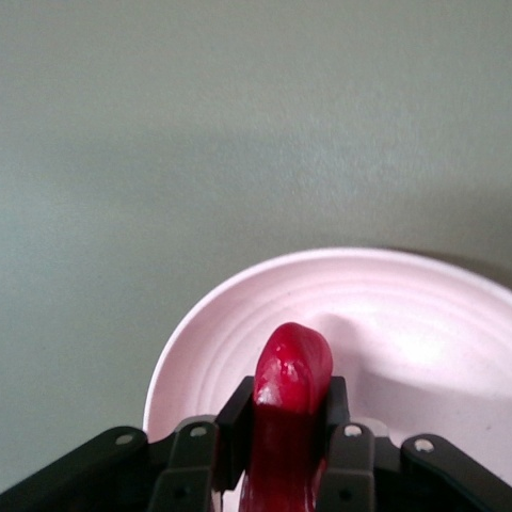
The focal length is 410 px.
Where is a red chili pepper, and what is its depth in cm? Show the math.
Pixel: (293, 372)
Edge pixels: (254, 416), (322, 423)
Apparent size = √((322 - 254)² + (423 - 416)²) = 68 px
True size ≈ 2.1 cm
Depth = focal length × true size / apparent size = 410 × 2.1 / 68 = 12.7 cm
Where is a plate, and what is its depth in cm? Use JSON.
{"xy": [443, 352], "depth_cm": 14.5}
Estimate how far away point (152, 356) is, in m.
0.206
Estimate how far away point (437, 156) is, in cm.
14.6
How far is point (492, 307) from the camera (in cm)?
13.0
